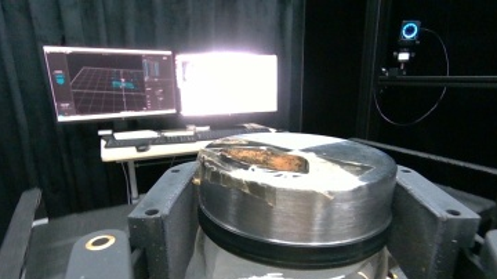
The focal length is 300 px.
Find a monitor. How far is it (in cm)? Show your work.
Location: (111, 83)
Opposite edges: (108, 49), (112, 118)
Apparent span = sqrt((112 - 108)^2 + (118 - 49)^2) = 69 px
Real span ≈ 38.1 cm
Depth = focal length * real span / apparent span = 300 * 38.1 / 69 = 165.7 cm
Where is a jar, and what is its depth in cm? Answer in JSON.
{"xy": [286, 250], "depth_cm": 7.0}
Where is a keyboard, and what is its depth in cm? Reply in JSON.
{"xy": [206, 134], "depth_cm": 181.5}
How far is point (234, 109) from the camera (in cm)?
205.1
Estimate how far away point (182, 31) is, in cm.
199.4
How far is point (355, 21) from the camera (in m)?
1.398
